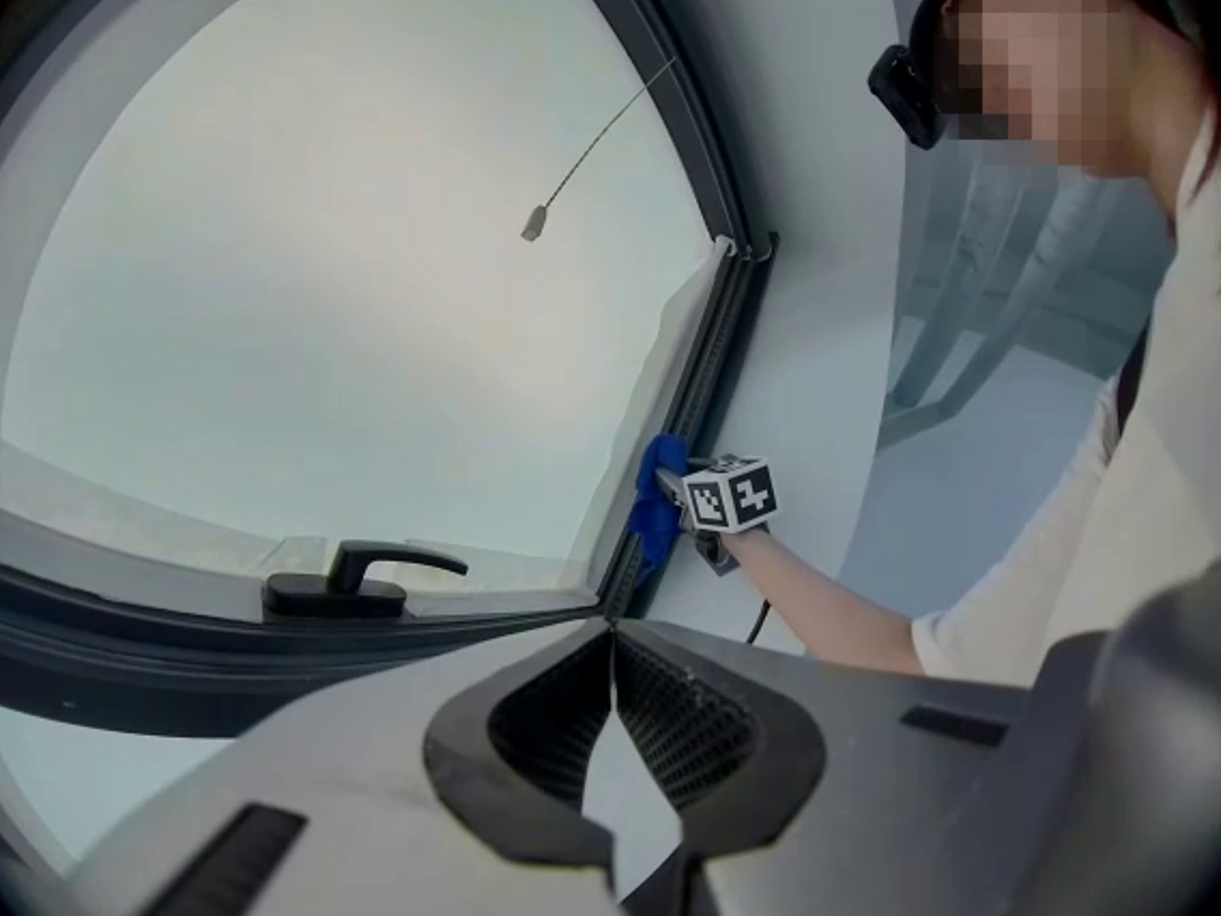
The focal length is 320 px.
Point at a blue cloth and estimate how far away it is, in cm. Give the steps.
Position in the image: (652, 512)
Edge pixels: (647, 576), (666, 435)
Apparent size = sqrt((666 - 647)^2 + (576 - 435)^2) = 142 px
Real size: about 23.3 cm
Distance from the camera = focal length * real size / apparent size = 320 * 23.3 / 142 = 52.5 cm
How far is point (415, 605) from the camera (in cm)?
27.4
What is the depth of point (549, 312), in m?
0.332
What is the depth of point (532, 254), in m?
0.291
